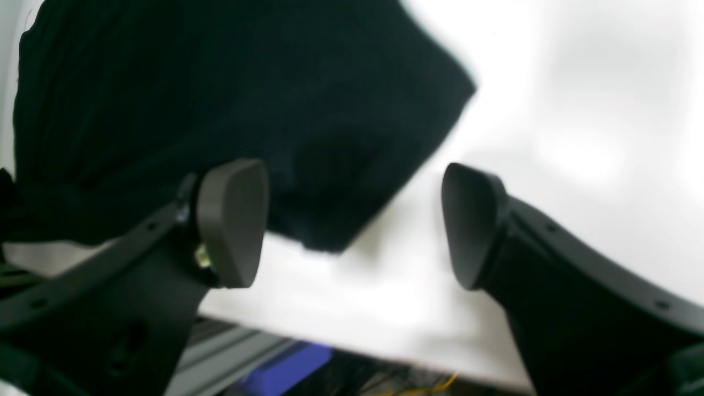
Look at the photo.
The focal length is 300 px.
Please identify which of the spot at (273, 357) and the spot at (339, 213) is nearest the camera. the spot at (339, 213)
how far the spot at (397, 161) from the spot at (339, 213) 5.2cm
Give me the range from the camera to the spot at (397, 161). 18.3cm
how far away is the spot at (271, 341) from the camera in this shot 39.3cm
Of the two, the spot at (392, 64) and the spot at (230, 366), which is closest to the camera? the spot at (392, 64)
How far back from the lens is the spot at (270, 293)? 22.7cm
